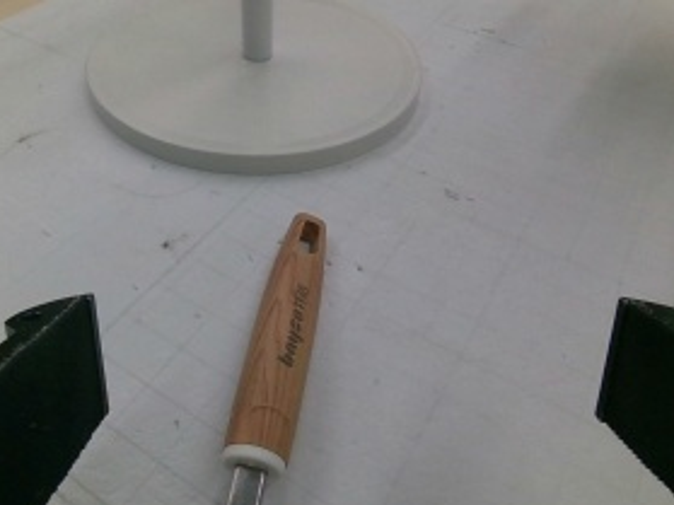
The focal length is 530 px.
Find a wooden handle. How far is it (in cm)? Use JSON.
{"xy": [269, 392], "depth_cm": 17.1}
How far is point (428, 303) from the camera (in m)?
0.227
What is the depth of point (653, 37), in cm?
40.2
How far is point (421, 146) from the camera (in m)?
0.299
